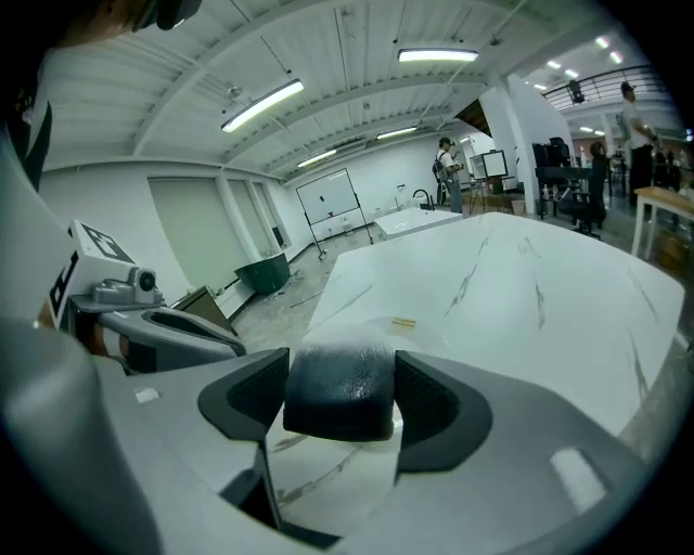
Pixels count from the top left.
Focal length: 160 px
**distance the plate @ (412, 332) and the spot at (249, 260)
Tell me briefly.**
They're about 3.92 m apart.

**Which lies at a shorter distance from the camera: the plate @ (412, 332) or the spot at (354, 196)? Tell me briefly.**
the plate @ (412, 332)

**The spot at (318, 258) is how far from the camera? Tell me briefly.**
4.10 m from the camera.

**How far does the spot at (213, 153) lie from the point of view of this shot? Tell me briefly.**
2.21 m.

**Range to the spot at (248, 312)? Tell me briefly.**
About 2.49 m from the camera.

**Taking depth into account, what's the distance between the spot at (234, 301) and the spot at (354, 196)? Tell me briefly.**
About 3.23 m, straight-line.

